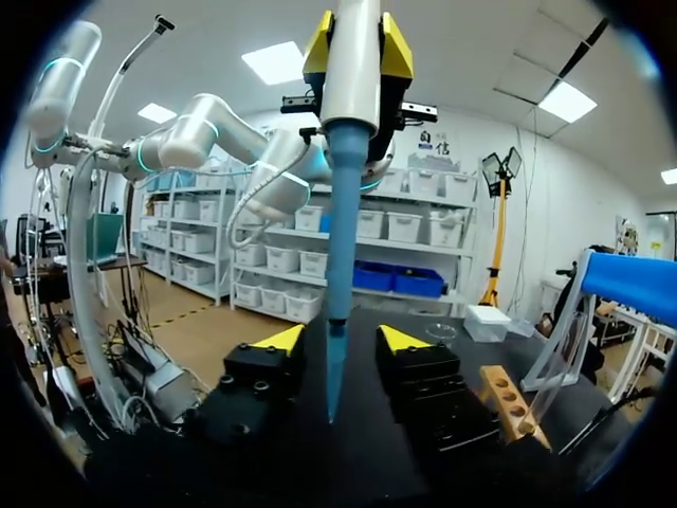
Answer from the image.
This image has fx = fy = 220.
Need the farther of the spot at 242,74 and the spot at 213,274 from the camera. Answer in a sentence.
Of the spot at 242,74 and the spot at 213,274, the camera is farther from the spot at 213,274.
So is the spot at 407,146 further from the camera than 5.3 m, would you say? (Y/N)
N
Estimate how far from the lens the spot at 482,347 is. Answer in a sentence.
The depth of the spot at 482,347 is 0.43 m.
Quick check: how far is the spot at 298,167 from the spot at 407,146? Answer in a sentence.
A string stretched from the spot at 298,167 to the spot at 407,146 would measure 2.29 m.
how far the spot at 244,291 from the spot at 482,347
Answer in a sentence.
Taking depth into account, the spot at 244,291 and the spot at 482,347 are 2.21 m apart.
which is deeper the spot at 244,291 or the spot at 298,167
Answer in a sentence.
Checking the spot at 244,291 against the spot at 298,167, the farther from the camera turns out to be the spot at 244,291.
